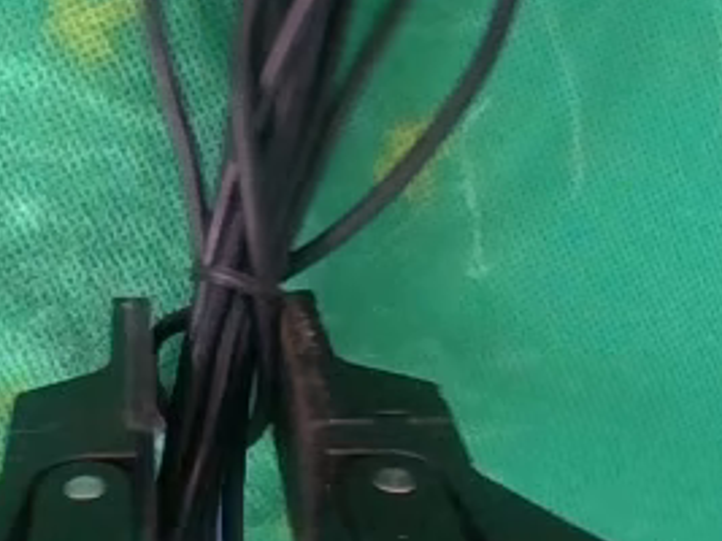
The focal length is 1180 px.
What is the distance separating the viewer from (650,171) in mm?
207

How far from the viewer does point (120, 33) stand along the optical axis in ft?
0.535

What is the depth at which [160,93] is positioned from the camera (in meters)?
0.164

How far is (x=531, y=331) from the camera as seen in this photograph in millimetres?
202

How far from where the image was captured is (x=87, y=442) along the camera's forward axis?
0.385ft

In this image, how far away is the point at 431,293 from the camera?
0.192 m

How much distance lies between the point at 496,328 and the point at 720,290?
44 mm

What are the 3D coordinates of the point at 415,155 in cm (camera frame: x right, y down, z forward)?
(0.7, -1.7, 18.5)

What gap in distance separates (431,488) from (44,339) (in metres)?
0.075

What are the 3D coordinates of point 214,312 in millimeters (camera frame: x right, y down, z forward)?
(-18, 5, 145)

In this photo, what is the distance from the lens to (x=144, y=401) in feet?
0.413

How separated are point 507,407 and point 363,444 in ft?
0.287

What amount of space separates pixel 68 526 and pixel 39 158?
0.073 meters

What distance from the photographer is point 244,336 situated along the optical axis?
5.76 inches

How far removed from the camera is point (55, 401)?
0.416 feet

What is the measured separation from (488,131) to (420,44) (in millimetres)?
18

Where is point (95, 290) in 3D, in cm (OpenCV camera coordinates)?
(-3.8, 0.3, 16.7)
